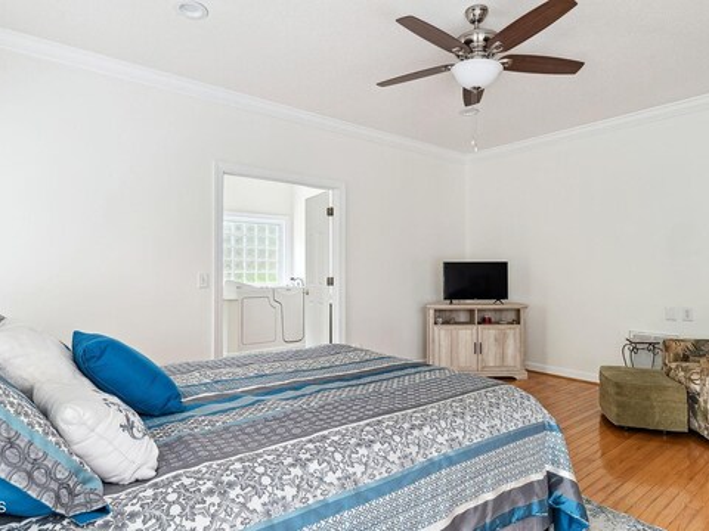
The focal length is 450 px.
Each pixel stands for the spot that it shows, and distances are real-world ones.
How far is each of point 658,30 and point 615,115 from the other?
170 cm

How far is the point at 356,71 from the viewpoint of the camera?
328cm

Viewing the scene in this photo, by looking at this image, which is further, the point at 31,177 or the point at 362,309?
the point at 362,309

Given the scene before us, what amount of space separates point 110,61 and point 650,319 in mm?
4940

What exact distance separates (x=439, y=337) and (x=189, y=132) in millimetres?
3145

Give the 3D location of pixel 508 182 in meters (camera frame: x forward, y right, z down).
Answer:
(5.30, 1.82, -0.98)

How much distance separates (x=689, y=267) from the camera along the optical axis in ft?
12.9

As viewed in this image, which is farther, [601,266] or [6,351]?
[601,266]

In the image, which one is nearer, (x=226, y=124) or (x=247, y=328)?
(x=226, y=124)

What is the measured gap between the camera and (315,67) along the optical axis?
3.22m

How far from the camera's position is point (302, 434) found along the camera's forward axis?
4.76 ft

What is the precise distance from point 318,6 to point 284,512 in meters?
2.43

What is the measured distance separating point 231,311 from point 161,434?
4480mm

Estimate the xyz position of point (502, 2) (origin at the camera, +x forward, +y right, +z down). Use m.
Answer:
(2.38, 0.79, -1.40)

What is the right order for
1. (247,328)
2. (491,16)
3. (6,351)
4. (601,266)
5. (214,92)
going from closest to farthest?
(6,351) → (491,16) → (214,92) → (601,266) → (247,328)

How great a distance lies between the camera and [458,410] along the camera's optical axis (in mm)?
1735

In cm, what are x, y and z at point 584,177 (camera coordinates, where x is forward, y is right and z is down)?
(464, 239, -91)

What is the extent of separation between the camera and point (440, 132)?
4.71 meters

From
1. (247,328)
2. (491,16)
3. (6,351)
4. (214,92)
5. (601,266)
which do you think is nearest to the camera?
(6,351)

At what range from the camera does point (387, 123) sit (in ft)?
14.6

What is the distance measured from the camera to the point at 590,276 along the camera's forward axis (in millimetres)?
4620

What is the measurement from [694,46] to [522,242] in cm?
260

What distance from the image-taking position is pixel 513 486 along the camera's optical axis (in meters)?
1.73
